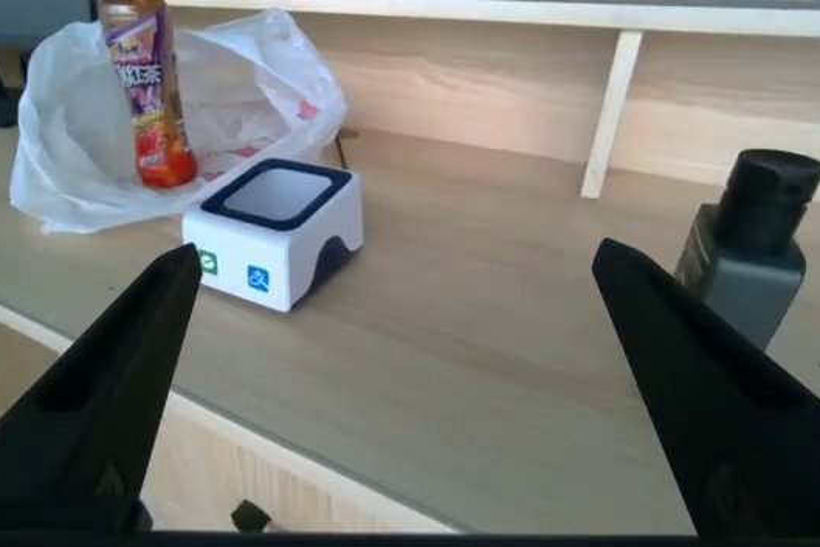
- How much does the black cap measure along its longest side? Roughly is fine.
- Approx. 44 millimetres
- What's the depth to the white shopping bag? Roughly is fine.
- Approx. 488 millimetres
